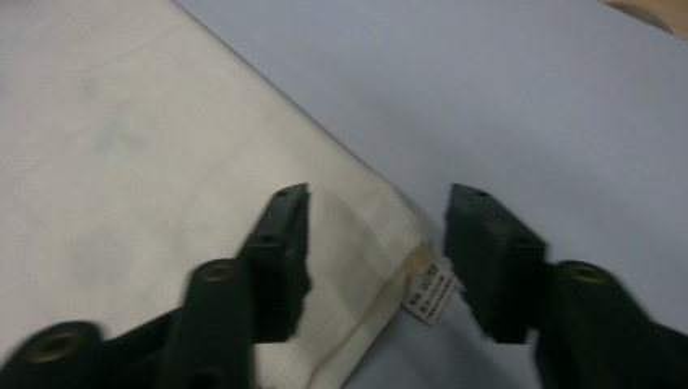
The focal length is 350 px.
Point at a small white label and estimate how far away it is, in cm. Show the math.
Pixel: (430, 287)
Edges: (416, 315), (444, 264)
Size in the image = sqrt((444 - 416)^2 + (315 - 264)^2) = 58 px
Physical size: about 2.0 cm
Depth = focal length * physical size / size in the image = 350 * 2.0 / 58 = 12.1 cm
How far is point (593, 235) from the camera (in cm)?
12.3
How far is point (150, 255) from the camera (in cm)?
12.9
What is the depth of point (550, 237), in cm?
12.4
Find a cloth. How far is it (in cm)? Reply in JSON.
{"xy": [156, 141], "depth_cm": 14.8}
